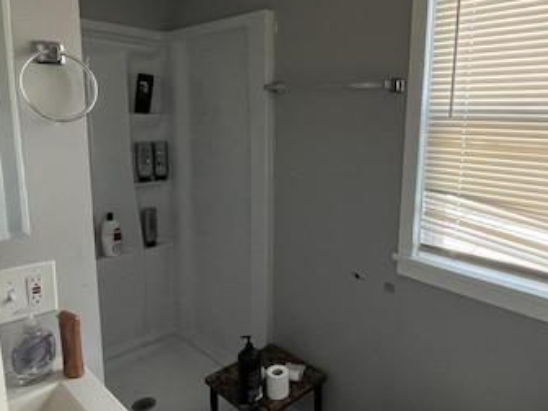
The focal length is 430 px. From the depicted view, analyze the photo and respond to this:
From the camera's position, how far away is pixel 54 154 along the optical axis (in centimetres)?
119

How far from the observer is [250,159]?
7.00ft

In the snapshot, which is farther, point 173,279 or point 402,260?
point 173,279

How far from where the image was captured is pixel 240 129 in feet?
7.24

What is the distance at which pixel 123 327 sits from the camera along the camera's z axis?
2.73 meters

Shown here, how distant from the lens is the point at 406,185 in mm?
1468

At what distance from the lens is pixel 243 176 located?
88.1 inches

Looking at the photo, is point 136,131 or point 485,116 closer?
point 485,116

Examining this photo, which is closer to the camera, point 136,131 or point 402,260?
point 402,260

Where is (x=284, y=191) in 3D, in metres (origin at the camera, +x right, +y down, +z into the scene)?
(0.06, -0.07, 1.97)

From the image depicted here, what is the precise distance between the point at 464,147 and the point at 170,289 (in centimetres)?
215

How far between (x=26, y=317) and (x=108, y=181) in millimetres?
1424

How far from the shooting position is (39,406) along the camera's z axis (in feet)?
3.97

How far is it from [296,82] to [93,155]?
129 cm

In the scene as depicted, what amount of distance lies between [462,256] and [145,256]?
1965 millimetres

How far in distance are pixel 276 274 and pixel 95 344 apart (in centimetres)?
92

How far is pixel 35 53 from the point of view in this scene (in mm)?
1132

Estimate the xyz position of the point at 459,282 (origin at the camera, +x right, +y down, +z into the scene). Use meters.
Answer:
(0.62, 0.26, 1.35)

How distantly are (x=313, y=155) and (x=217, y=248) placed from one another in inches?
39.0

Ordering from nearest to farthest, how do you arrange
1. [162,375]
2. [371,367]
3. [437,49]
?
1. [437,49]
2. [371,367]
3. [162,375]

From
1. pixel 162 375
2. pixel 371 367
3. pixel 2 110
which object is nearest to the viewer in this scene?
pixel 2 110

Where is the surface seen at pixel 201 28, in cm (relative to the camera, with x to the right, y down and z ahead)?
(-36, -92, 225)

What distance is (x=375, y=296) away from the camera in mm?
1647
